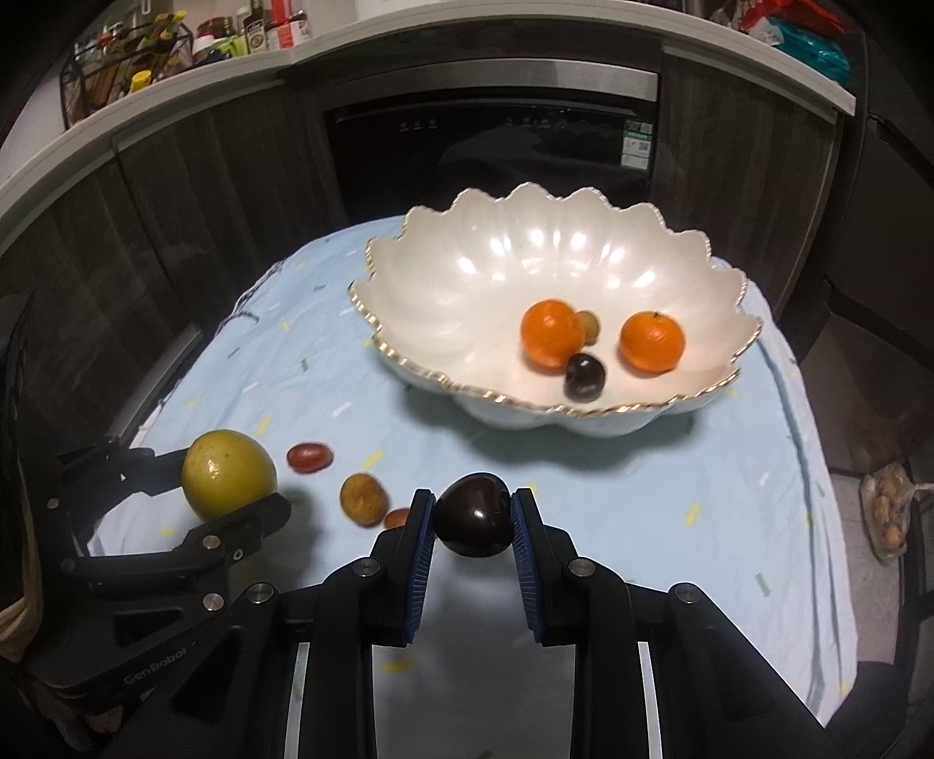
Width-wise, the brown round fruit at column 362, row 498 comes in at 30 mm.
Relative to the camera, the small brownish fruit at column 590, row 324 sits at a depth of 239 mm.
The estimated depth of the dark plum at column 473, row 514 from the camera is 108 mm.
